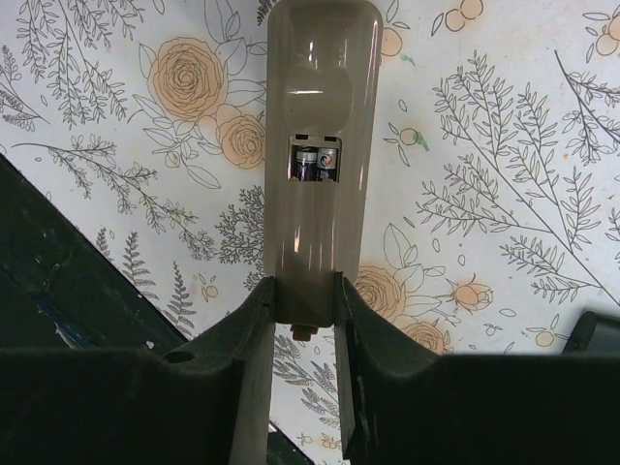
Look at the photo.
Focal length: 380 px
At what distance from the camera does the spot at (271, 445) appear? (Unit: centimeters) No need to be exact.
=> It's about 26 cm away.
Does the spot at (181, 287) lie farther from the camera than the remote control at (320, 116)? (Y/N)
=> Y.
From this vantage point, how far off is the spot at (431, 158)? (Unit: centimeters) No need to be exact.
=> Looks like 18 cm.
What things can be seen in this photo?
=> Long grey-brown plastic object, batteries, flowered cloth, gripper fingers, dark object at the right edge
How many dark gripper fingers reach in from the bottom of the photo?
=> Two dark gripper fingers reach in from the bottom.
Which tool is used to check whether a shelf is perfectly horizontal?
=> A spirit level is used to check whether a shelf is horizontal.
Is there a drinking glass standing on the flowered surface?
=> No, there is no drinking glass on the flowered surface.
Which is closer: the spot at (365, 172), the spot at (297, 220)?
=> The spot at (297, 220) sits closer.
